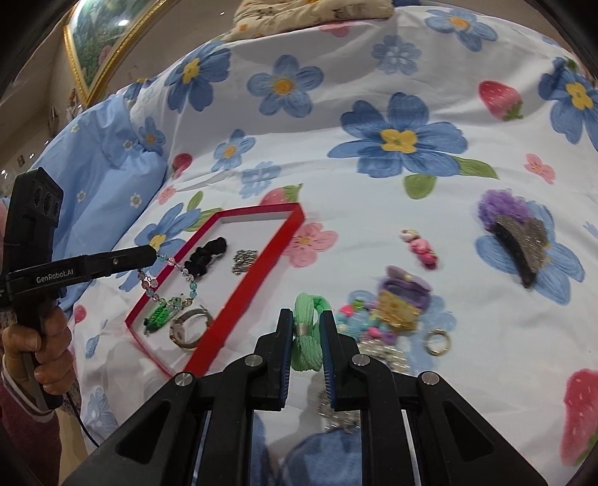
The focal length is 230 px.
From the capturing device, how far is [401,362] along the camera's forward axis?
6.19 inches

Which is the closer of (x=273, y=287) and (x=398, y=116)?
(x=273, y=287)

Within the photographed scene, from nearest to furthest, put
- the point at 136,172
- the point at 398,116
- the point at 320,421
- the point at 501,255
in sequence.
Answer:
the point at 320,421 → the point at 501,255 → the point at 398,116 → the point at 136,172

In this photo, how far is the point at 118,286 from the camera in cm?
40.8

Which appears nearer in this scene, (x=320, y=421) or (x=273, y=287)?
(x=320, y=421)

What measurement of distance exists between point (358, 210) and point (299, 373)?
8.86 inches

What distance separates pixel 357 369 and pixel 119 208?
82.2cm

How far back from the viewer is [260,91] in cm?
44.8

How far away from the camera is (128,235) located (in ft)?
1.874

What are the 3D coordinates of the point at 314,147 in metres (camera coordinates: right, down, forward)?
(0.025, -0.242, 0.470)

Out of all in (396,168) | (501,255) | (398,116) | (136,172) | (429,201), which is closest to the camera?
(501,255)

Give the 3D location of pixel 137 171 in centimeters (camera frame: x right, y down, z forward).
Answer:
(-58.6, -30.0, 61.5)

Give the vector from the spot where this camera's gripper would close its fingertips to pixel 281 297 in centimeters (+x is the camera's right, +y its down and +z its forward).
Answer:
(-2.5, 1.0, 12.8)

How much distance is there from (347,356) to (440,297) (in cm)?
15.6

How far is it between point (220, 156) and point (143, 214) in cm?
32.4

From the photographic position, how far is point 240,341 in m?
0.227

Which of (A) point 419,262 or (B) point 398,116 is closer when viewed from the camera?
(A) point 419,262

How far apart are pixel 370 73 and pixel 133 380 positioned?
2.219 ft

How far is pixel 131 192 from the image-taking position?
0.595 m

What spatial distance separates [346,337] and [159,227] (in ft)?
1.975

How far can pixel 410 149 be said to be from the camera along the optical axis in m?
0.378

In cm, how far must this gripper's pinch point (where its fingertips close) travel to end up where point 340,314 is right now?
9.6

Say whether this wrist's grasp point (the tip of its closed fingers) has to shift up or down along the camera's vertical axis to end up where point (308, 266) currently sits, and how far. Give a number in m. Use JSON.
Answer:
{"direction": "up", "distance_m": 0.024}

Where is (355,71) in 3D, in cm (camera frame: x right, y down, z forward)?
(11.6, -41.2, 38.1)

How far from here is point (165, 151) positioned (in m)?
0.667

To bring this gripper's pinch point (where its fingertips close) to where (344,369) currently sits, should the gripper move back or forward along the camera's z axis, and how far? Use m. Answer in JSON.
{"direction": "back", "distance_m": 0.053}

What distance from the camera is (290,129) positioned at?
0.499 meters
